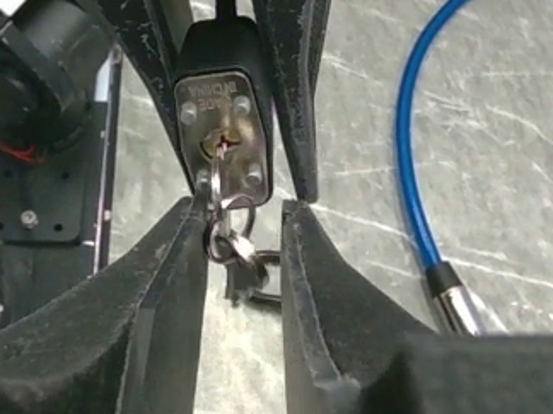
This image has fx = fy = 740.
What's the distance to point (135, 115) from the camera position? 56.9cm
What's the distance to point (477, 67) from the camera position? 63.6cm
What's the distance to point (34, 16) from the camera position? 42.0cm
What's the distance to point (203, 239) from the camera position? 14.8cm
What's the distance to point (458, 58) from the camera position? 63.8cm
